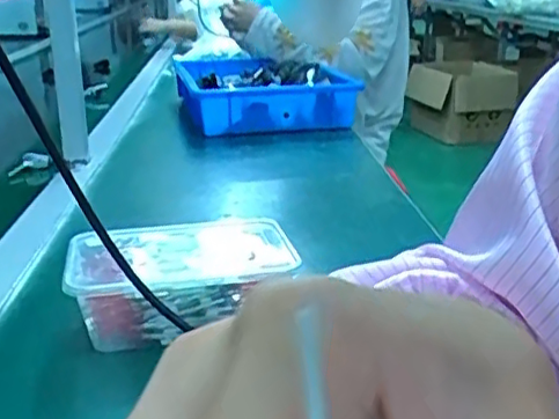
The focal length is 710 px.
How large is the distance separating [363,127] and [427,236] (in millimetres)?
858

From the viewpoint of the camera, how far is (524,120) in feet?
0.980

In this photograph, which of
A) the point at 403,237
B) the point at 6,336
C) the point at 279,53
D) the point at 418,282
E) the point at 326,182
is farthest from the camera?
the point at 279,53

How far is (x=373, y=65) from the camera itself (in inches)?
60.07

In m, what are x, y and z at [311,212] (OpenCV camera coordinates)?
(0.037, 0.003, 0.817)

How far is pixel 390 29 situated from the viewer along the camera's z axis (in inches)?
60.96

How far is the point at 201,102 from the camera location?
114.5cm

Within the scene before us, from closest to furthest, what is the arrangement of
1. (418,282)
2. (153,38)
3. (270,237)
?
(418,282), (270,237), (153,38)

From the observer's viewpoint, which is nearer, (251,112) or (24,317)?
(24,317)

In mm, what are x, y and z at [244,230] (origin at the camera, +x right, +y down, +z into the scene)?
(-30, 18, 611)

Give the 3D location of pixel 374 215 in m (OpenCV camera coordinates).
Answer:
(0.107, 0.007, 0.805)

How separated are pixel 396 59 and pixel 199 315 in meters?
1.232

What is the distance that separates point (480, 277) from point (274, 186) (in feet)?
2.069

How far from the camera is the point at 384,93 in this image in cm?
162.6

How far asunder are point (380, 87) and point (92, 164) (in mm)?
756

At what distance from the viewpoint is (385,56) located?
1572 mm

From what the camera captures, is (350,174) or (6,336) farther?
(350,174)

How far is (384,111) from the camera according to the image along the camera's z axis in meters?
1.649

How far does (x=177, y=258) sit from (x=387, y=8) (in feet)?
3.621

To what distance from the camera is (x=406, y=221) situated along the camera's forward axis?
31.12 inches

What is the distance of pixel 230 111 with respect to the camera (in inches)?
45.44

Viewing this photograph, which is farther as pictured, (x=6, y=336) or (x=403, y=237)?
(x=403, y=237)

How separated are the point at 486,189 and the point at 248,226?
317 mm
